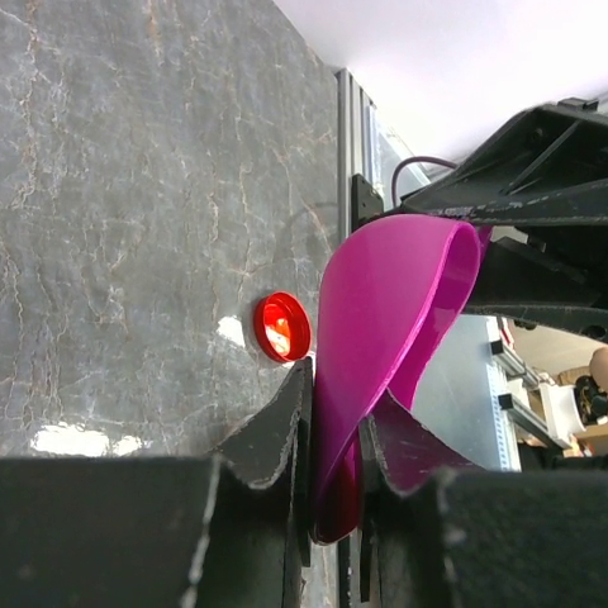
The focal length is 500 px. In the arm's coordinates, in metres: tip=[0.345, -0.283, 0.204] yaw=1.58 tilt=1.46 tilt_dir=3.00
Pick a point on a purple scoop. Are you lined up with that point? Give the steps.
Purple scoop: at (400, 278)
Spot straight below the gripper: (35, 456)
Error right in the picture ≈ -0.018 m, after correcting for the viewing angle (in raw pixels, the point is right of the landing spot)
Error up in the picture ≈ 0.010 m
Picture right, in the arm's axes = (cos(yaw), sin(yaw)) = (cos(1.58), sin(1.58)) = (-0.009, 1.000)
Picture up, in the arm's axes = (-sin(yaw), cos(yaw)) = (-1.000, -0.009)
Move = error right × picture right + error up × picture up = -0.018 × (-0.009, 1.000) + 0.010 × (-1.000, -0.009) = (-0.010, -0.018) m
New position = tip + move = (0.345, -0.283) + (-0.010, -0.018) = (0.335, -0.301) m
Length of the move = √((-0.010)² + (-0.018)²) = 0.021 m
Lined up (within 0.02 m)? 0.021 ≥ 0.02, so no
